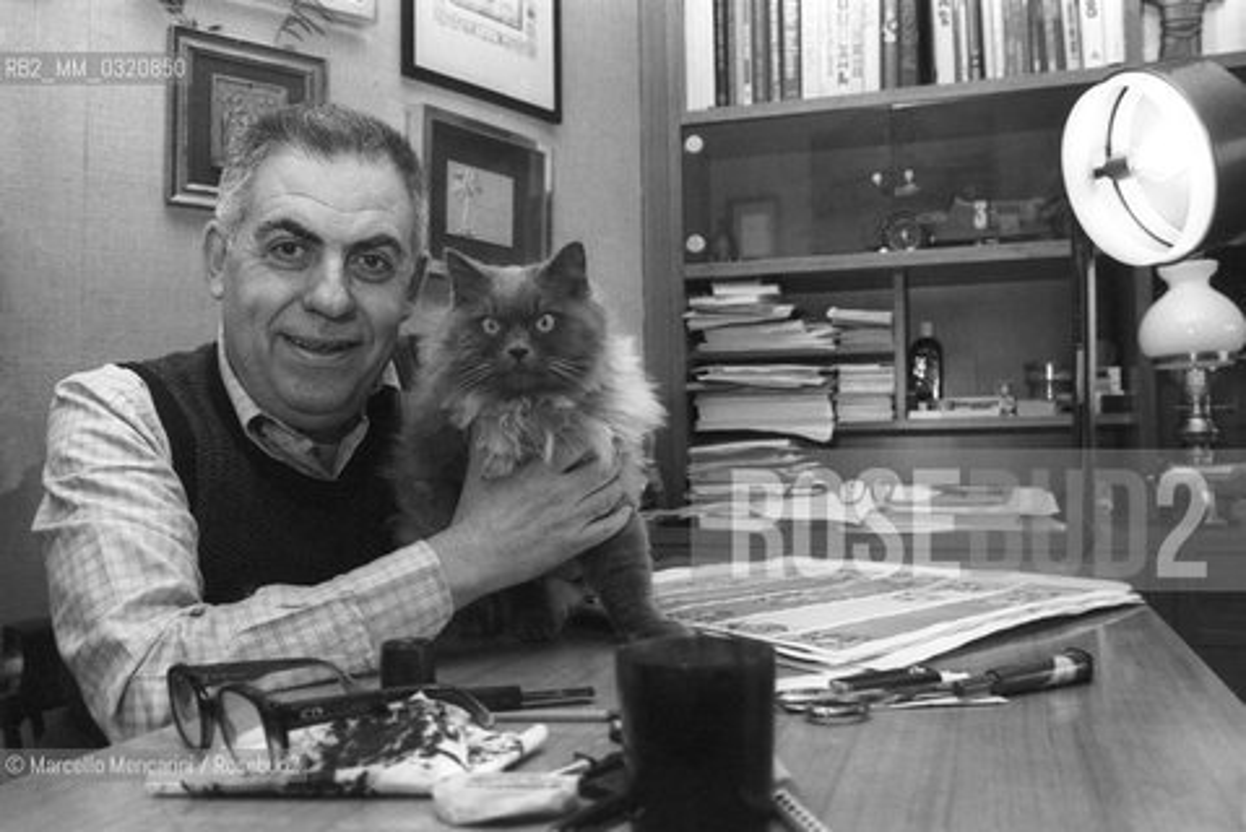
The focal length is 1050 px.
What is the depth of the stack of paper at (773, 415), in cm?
253.7
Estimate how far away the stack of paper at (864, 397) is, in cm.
254.5
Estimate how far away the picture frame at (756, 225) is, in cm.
278.9
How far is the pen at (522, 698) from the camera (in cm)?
79.3
